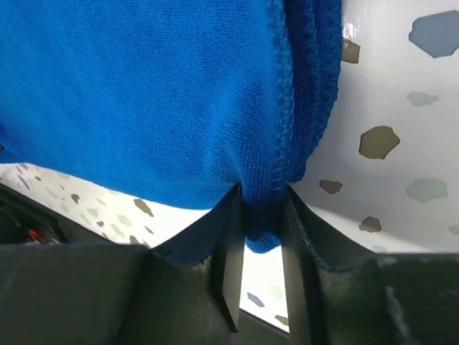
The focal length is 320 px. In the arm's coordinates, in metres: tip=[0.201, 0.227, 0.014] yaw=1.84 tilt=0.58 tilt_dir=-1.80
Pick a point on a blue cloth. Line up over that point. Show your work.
Blue cloth: pixel (164, 78)
Where the gripper would land: (267, 186)
Error right in the picture ≈ -0.047 m
Error up in the picture ≈ 0.046 m
Picture right, in the arm's axes = (cos(yaw), sin(yaw)) = (cos(1.84), sin(1.84)) = (-0.266, 0.964)
Picture up, in the arm's axes = (-sin(yaw), cos(yaw)) = (-0.964, -0.266)
Move = error right × picture right + error up × picture up = -0.047 × (-0.266, 0.964) + 0.046 × (-0.964, -0.266) = (-0.032, -0.058) m
Goal = tip + move = (0.201, 0.227) + (-0.032, -0.058) = (0.169, 0.169) m
Distance to move = √((-0.032)² + (-0.058)²) = 0.066 m
Already lined up (within 0.02 m)? 0.066 ≥ 0.02, so no
